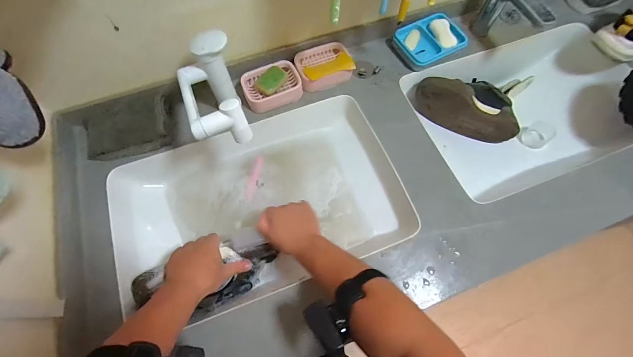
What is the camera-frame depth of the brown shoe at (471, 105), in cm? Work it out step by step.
Edge pixels: (414, 88), (519, 126)
True span across the line of sight ≈ 28.2 cm
Apparent span = √((519 − 414)² + (126 − 88)²) = 112 px
Focal length ≈ 290 px
Distance from the camera = focal length × true span ÷ apparent span = 290 × 28.2 ÷ 112 = 73.0 cm
